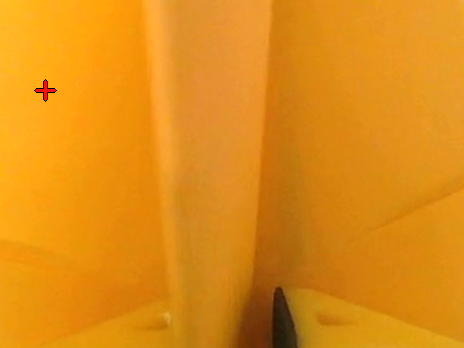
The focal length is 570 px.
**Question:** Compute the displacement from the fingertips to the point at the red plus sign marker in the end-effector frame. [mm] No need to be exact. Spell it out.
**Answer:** thirty-three millimetres left, thirty-three millimetres up and nineteen millimetres forward

